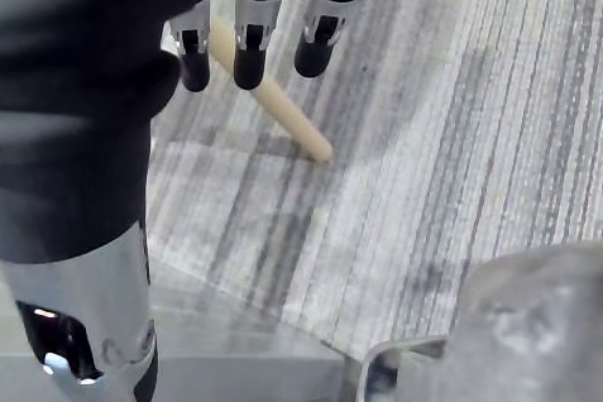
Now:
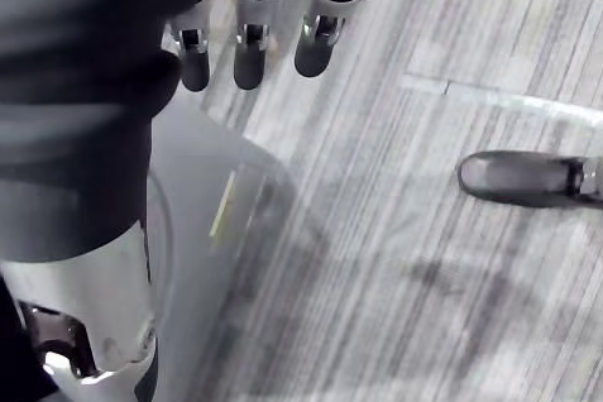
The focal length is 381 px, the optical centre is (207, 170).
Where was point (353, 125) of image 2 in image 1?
[457, 272]
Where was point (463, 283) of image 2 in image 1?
out of view
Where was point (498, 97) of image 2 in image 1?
out of view
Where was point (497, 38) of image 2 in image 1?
out of view
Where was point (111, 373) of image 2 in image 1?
on the gripper
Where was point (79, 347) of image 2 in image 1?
on the gripper
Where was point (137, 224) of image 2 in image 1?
on the gripper
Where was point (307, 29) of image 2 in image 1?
on the gripper
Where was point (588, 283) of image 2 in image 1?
out of view
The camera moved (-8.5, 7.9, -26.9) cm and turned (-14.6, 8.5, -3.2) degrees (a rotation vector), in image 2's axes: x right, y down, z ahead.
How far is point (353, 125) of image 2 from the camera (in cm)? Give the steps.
Match in image 1: (457, 272)
Lens distortion: small
With the camera's turn undone = (457, 272) rotated by (14.6, -8.5, 3.2) degrees = (373, 179)
Shift in y = 179 - 125 = 54 px
Pixels from centre = 179 - 170 = 9 px
Depth = (focal length * move down - pixels from centre * move ahead) / shift = (381 * 7.9 - 9 * (-26.9)) / 54 = (3009.9 - (-242.1)) / 54 = 3252 / 54 = 60.2 cm
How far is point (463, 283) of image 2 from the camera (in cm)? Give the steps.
Match in image 1: out of view, so can't triangulate
Depth ≈ 50.6 cm
